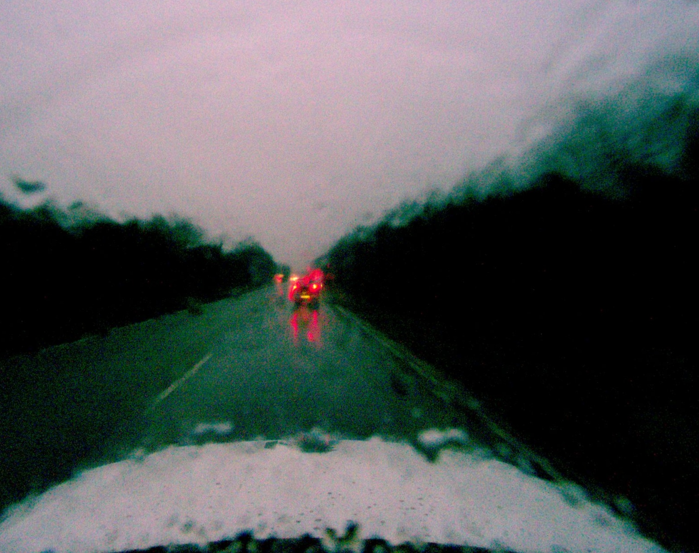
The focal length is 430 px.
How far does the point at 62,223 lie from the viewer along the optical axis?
1731 cm

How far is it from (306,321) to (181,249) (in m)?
17.6

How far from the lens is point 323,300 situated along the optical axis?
24403mm

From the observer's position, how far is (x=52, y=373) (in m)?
6.41

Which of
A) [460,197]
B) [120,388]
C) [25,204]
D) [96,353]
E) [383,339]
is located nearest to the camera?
[120,388]

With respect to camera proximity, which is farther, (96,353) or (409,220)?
(409,220)

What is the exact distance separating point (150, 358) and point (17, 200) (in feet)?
56.4

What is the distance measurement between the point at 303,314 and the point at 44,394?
61.9 ft

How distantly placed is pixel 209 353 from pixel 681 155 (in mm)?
10060

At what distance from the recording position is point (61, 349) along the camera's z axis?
8802 mm

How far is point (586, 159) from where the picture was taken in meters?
12.8

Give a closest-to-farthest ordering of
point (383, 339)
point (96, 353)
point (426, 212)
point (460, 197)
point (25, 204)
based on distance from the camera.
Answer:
point (96, 353), point (383, 339), point (25, 204), point (460, 197), point (426, 212)

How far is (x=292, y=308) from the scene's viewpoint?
2421 centimetres

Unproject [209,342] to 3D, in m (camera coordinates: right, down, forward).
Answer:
(-3.43, 1.58, 10.08)

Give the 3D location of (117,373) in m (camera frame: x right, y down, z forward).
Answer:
(-3.82, 1.57, 6.66)

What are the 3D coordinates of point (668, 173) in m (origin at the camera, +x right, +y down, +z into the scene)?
(6.88, -2.23, 10.48)

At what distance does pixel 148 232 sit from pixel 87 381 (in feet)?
78.5

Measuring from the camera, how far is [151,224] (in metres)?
29.5

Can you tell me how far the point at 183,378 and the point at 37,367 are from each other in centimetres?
281

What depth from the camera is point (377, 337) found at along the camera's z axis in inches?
446

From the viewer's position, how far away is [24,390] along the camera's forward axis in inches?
213

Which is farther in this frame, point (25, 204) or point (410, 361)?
point (25, 204)

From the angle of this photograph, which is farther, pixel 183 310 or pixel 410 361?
pixel 183 310
